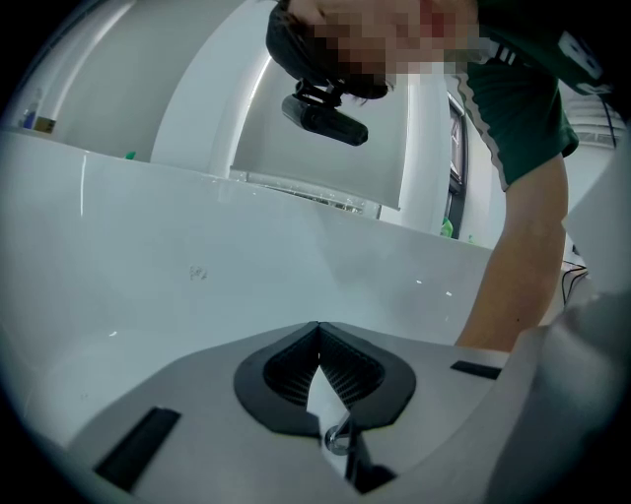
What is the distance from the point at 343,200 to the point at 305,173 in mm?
457

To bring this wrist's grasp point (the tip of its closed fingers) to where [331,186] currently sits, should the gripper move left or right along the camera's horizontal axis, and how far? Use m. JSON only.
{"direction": "right", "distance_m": 0.046}

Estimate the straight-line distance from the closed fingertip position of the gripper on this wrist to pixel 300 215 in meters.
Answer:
0.21

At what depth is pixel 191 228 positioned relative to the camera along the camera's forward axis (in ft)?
0.77

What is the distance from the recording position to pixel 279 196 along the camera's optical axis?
0.854ft

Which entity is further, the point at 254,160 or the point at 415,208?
the point at 415,208

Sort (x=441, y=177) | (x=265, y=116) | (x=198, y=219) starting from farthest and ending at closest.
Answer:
(x=441, y=177) > (x=265, y=116) > (x=198, y=219)

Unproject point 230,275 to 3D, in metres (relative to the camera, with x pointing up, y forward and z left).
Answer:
(-0.046, 0.267, 0.171)

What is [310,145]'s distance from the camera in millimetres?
485

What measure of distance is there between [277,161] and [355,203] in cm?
60.8

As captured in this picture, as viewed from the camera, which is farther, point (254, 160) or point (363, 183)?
point (363, 183)

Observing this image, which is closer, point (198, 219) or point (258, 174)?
point (198, 219)

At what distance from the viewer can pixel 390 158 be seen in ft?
1.92

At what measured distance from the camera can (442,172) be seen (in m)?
0.48

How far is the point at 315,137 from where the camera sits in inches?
19.04

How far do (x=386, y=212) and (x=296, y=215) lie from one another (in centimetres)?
63.8

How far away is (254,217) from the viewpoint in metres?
0.26

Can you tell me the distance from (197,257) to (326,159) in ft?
1.71

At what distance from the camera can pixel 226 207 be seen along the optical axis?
0.796 feet

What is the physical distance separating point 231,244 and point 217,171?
27.6 cm

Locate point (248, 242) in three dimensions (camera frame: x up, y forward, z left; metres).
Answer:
(0.017, 0.264, 0.128)

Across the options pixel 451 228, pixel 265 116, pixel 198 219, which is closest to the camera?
pixel 198 219

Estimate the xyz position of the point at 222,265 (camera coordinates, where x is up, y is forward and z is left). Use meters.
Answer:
(-0.026, 0.261, 0.185)

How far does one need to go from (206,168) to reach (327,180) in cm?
40.0

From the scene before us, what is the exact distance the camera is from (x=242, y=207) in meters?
0.25

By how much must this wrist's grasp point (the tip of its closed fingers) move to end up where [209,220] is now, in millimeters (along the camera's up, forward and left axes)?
(111, 130, 209)

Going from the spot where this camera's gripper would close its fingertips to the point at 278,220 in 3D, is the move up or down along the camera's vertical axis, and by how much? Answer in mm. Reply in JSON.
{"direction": "up", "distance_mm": 111}
